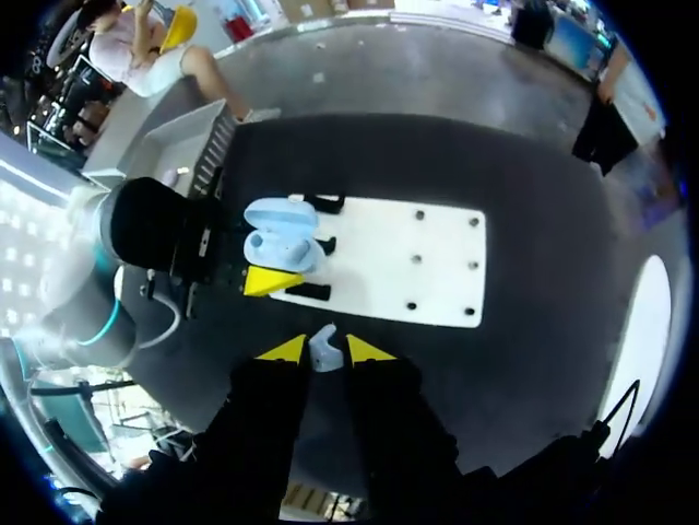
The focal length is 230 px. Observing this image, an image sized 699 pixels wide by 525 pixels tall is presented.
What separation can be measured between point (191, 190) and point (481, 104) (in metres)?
1.68

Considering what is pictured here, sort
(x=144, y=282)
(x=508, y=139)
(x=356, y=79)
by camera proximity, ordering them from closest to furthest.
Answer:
(x=508, y=139)
(x=144, y=282)
(x=356, y=79)

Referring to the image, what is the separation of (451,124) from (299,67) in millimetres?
1932

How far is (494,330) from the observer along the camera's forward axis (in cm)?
24.7

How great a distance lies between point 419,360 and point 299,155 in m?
0.37

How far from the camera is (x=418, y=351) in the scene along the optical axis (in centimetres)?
26.7

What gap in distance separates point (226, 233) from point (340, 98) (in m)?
1.54

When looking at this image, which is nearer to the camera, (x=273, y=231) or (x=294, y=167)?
(x=273, y=231)

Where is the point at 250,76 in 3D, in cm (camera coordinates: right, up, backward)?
(-83.8, 177.3, -166.8)

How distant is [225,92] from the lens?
0.76 metres

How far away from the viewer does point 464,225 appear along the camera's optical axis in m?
0.28

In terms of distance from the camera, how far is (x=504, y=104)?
1023mm

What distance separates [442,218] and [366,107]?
1304 millimetres

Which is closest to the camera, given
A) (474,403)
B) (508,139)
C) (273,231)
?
(273,231)

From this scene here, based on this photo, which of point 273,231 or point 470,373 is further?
point 470,373

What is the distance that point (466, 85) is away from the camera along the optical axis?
1118mm

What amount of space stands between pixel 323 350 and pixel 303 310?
22.6 centimetres

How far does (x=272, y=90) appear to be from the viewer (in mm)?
1505

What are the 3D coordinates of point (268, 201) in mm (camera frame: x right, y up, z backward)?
(-41, 33, -136)

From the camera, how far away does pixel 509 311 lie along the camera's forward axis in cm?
24.7

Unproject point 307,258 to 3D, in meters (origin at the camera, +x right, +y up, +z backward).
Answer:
(-0.017, -0.002, -0.139)

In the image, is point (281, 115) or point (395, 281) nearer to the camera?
point (395, 281)

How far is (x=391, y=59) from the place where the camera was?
1318 mm
